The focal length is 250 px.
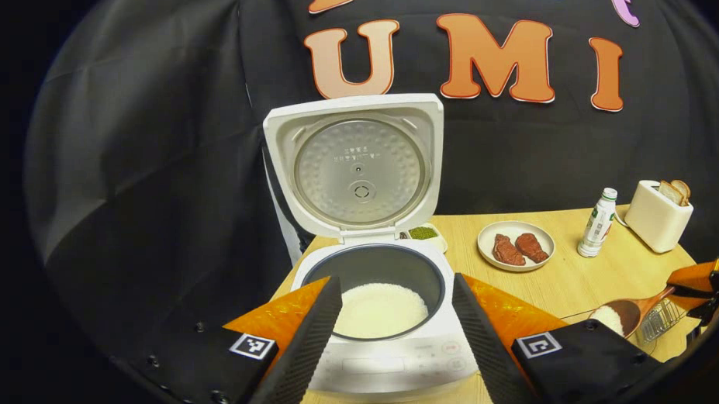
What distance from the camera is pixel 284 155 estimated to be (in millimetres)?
347

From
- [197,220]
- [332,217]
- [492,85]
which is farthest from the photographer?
[197,220]

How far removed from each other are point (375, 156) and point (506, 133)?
0.500 meters

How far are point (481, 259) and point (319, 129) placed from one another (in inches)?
18.98

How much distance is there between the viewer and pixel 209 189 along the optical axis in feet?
2.398

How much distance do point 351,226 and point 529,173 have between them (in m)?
0.598

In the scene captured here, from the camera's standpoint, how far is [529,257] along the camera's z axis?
467mm

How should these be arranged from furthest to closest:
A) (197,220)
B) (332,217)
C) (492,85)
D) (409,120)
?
1. (197,220)
2. (492,85)
3. (332,217)
4. (409,120)

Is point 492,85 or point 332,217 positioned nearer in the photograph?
point 332,217

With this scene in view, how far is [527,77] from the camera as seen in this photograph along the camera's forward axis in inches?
19.40

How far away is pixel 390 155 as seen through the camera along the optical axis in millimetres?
336

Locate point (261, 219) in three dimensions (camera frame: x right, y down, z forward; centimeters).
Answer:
(-43.0, 9.4, 102.8)

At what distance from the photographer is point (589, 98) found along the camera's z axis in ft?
1.489

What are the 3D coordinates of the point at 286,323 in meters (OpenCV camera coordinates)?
(-0.034, 0.062, 0.097)

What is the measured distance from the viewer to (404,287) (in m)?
0.436

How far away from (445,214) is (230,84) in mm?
974

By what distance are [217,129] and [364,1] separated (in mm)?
707

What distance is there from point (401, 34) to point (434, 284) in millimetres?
746

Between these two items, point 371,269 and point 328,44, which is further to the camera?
point 328,44

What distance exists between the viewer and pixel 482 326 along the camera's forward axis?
0.283 feet

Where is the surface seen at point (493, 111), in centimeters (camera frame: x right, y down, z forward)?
(37.1, -28.7, 57.7)

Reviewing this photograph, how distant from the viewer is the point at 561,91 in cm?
47.8

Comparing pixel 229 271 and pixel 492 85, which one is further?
pixel 229 271
